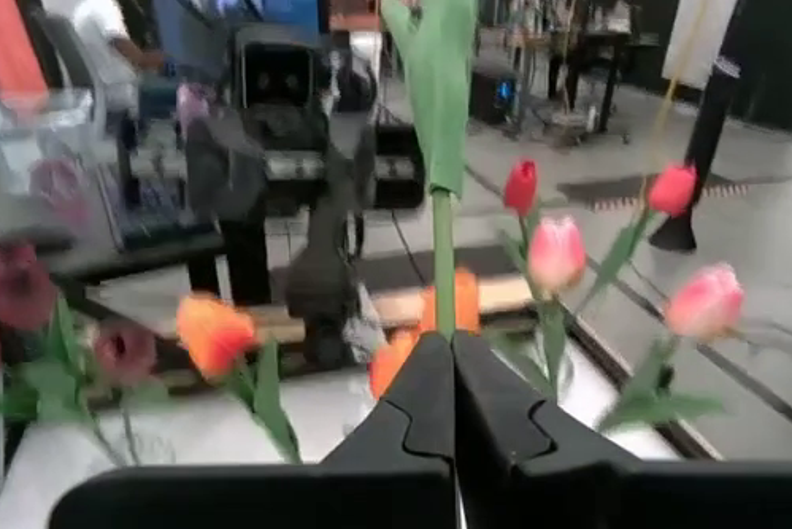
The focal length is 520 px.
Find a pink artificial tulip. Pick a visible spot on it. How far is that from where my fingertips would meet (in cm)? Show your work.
Where the fingertips would meet: pixel (450, 357), depth ≈ 10.9 cm
Pink artificial tulip: pixel (672, 188), depth ≈ 45.4 cm
Ahead = object depth - fingertip depth = 45.4 - 10.9 = 34.5 cm
Right of the fingertips ≈ 23.1 cm
Down from the fingertips ≈ -9.1 cm
Total distance = sqrt(ahead^2 + right^2 + down^2) = sqrt(34.5^2 + 23.1^2 + (-9.1)^2) = 42.5 cm
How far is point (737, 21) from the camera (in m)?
4.803
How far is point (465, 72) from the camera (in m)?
0.135
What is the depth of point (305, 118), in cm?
33.8
